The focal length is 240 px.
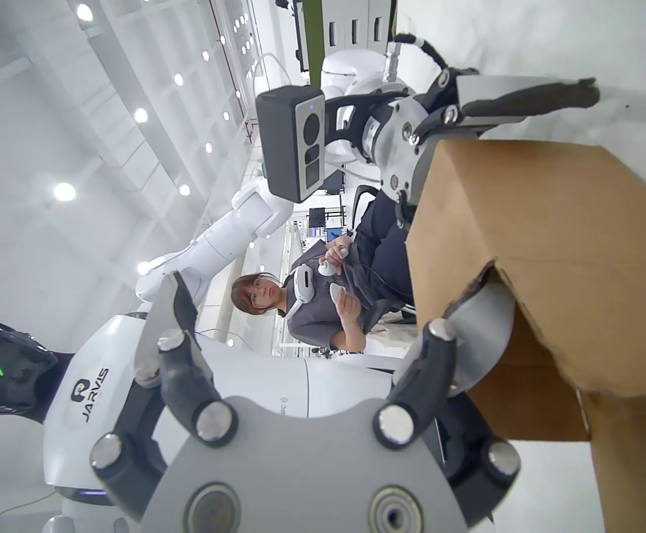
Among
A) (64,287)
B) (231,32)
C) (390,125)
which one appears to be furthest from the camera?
(231,32)

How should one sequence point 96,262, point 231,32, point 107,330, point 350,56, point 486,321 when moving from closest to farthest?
point 486,321
point 350,56
point 107,330
point 96,262
point 231,32

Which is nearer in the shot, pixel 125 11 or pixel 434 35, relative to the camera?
pixel 434 35

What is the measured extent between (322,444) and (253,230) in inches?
18.78

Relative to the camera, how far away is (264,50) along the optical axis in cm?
564.5

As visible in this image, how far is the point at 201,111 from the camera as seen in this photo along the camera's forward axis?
539.4 centimetres

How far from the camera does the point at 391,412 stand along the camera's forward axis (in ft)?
0.182

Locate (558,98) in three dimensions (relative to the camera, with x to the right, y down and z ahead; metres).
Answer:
(0.099, -0.061, 0.086)

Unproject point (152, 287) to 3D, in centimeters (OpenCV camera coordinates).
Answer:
(-33.8, 7.7, 48.8)

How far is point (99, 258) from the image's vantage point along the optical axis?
3784 mm

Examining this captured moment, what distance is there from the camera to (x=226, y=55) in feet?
19.405

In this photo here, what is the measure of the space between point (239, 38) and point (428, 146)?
7.963 m

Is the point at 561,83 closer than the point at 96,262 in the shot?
Yes

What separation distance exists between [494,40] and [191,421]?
0.279m

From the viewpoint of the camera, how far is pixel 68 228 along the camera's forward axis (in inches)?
136.71

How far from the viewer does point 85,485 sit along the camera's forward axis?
0.275m

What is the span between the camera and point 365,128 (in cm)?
20.1

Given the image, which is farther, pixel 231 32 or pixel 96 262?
pixel 231 32

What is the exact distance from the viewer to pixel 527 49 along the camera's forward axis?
134 millimetres

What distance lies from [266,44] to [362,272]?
274.50 inches

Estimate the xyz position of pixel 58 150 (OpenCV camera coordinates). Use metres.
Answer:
(-3.932, -1.531, 3.366)

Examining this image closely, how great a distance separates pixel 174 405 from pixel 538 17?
0.832ft

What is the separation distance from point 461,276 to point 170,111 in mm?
6079
